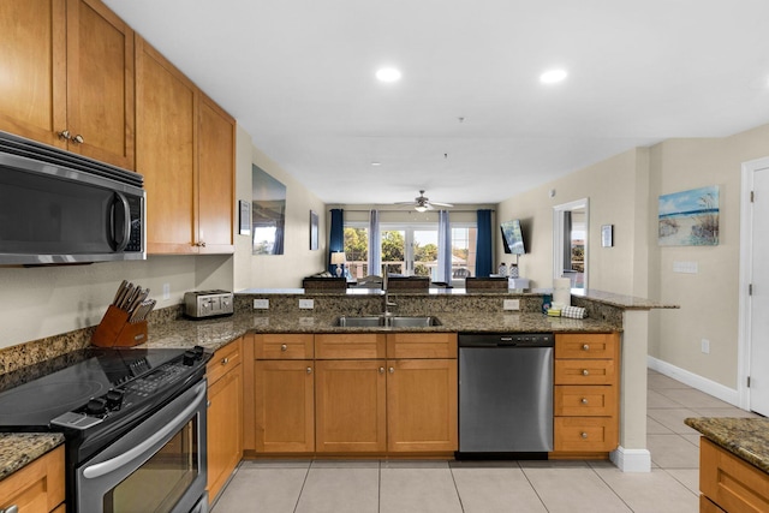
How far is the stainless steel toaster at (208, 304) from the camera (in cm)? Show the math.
Edge pixels: (183, 305), (233, 302)
Real size ≈ 34.6 cm
Size in pixels = √((233 - 183)² + (305 - 302)²) = 50 px
Focal length ≈ 420 px
Distance = focal length × real size / size in pixels = 420 × 34.6 / 50 = 290.6 cm
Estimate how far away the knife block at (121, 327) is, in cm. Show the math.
Edge pixels: (91, 337), (147, 336)
Real size ≈ 26.5 cm
Size in pixels = √((147 - 91)² + (337 - 336)²) = 56 px
Distance = focal length × real size / size in pixels = 420 × 26.5 / 56 = 198.8 cm
